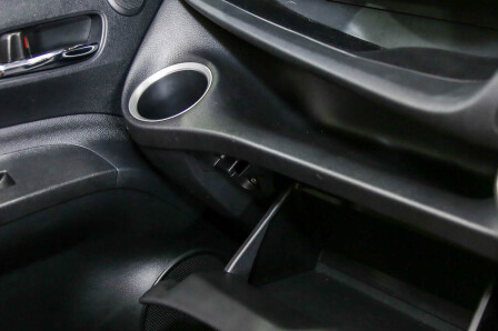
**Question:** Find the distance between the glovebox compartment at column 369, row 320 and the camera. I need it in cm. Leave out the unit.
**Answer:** 79.5

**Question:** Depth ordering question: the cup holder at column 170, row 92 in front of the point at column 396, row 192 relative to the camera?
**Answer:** no

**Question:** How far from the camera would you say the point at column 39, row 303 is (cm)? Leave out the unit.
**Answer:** 82.8

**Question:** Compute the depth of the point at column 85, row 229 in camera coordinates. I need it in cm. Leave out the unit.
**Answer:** 84.5

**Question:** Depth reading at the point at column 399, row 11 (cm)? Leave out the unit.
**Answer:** 75.1

